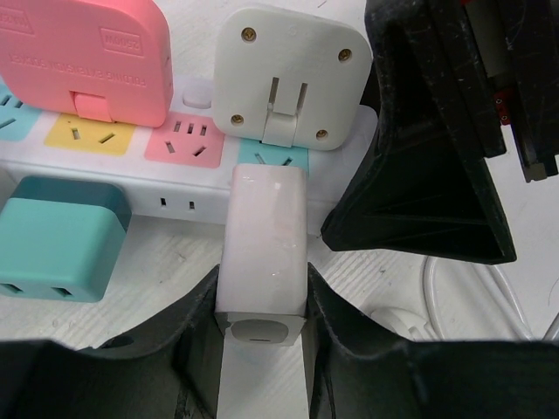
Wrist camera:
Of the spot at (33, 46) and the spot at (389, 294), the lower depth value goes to the spot at (33, 46).
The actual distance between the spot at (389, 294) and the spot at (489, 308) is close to 7.2 cm.
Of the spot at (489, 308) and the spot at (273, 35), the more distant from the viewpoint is the spot at (489, 308).
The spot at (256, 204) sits 12.9 cm from the camera.
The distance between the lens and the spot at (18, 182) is 13.3 cm.
